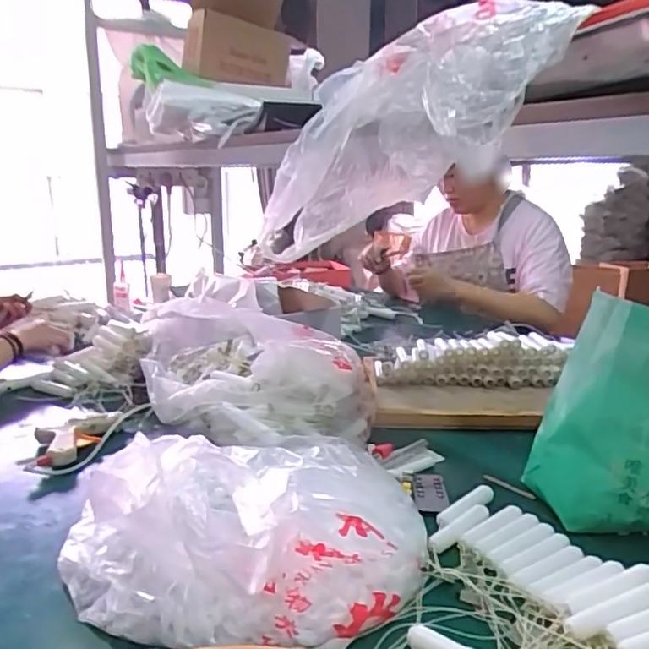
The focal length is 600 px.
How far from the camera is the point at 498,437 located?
899 mm

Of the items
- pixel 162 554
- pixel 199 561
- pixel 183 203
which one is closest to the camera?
pixel 199 561

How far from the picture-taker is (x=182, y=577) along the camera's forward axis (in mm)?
507

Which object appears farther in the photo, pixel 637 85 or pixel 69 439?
pixel 69 439

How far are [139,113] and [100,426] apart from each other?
0.87m

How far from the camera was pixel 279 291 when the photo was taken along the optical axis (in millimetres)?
1400

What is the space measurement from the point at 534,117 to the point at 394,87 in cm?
15.9

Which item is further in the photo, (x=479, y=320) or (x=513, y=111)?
(x=479, y=320)

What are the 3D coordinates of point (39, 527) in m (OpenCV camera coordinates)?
(-0.309, 0.220, 0.652)

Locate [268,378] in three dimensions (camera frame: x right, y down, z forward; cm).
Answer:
(-7.3, 7.0, 78.0)

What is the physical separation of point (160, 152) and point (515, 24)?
85.0 centimetres

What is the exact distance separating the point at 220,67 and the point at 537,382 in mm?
930

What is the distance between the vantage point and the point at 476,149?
0.56 meters

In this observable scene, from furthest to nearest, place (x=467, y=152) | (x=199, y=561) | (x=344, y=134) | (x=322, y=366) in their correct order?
(x=322, y=366)
(x=344, y=134)
(x=467, y=152)
(x=199, y=561)

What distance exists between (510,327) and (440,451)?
1.429 ft

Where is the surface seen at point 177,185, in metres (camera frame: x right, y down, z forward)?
(-0.411, -0.390, 1.686)

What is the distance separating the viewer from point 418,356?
3.661 feet

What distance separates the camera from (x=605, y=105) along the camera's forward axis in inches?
18.93

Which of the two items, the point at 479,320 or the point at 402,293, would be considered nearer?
the point at 479,320

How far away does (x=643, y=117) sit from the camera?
0.46 meters

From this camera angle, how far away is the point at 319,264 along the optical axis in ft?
7.07

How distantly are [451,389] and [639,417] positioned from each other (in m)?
0.52

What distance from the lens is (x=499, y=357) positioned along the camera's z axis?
109.9 centimetres
